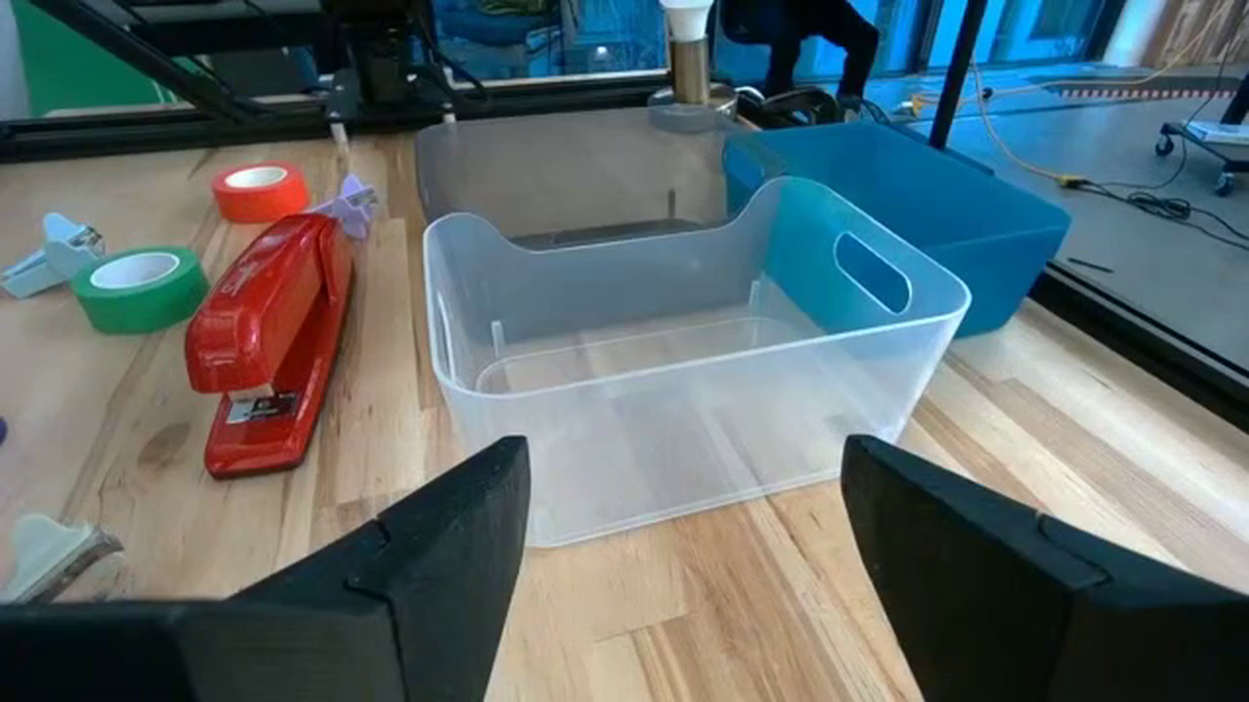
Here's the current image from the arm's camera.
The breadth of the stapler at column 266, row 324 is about 70 mm.
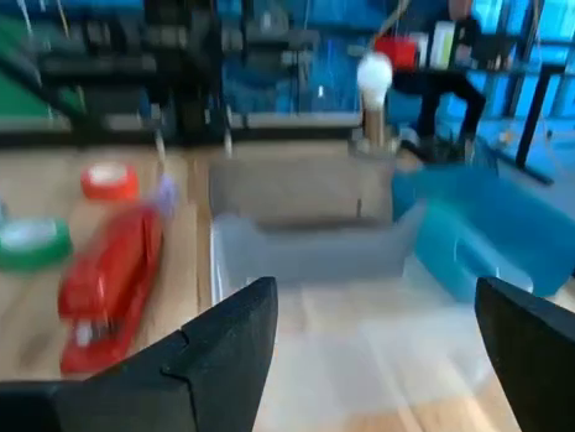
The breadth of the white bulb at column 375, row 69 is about 55 mm.
